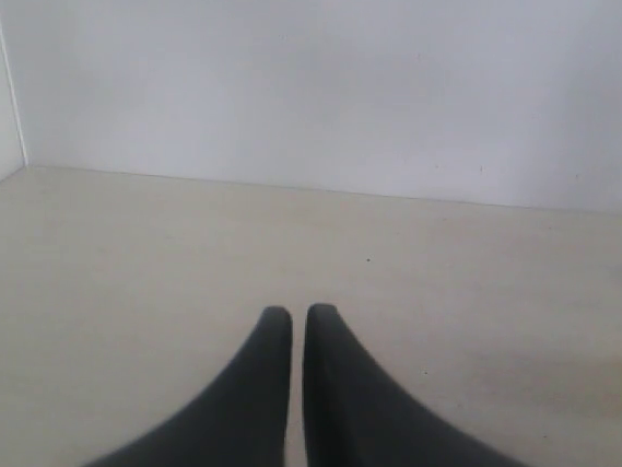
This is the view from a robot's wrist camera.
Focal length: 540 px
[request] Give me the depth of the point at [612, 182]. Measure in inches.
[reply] about 25.3 inches
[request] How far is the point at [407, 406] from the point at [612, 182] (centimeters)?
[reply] about 66.7 centimeters
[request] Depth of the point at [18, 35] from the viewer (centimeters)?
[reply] about 61.8 centimeters
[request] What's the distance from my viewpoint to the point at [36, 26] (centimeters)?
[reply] about 61.0 centimeters
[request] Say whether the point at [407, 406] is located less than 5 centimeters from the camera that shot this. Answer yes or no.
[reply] no
